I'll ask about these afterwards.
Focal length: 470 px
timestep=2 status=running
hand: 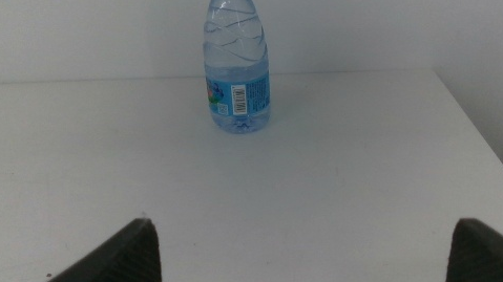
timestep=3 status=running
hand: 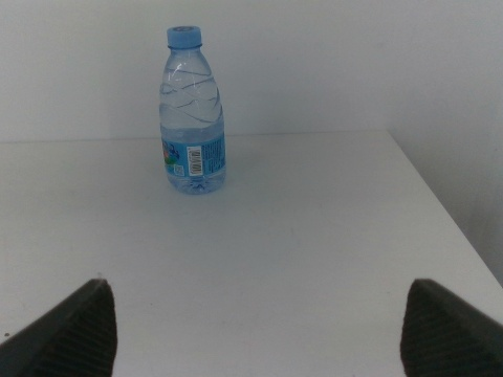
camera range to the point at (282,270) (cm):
39.3
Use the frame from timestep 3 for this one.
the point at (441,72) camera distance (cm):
61.7
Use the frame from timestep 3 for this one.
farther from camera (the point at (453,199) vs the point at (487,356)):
point at (453,199)
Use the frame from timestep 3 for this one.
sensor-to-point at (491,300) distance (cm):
36.2
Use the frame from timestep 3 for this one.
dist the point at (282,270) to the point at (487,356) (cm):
31.1
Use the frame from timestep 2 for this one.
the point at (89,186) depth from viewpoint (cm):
43.5
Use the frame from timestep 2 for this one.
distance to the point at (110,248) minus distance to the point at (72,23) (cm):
-50.6
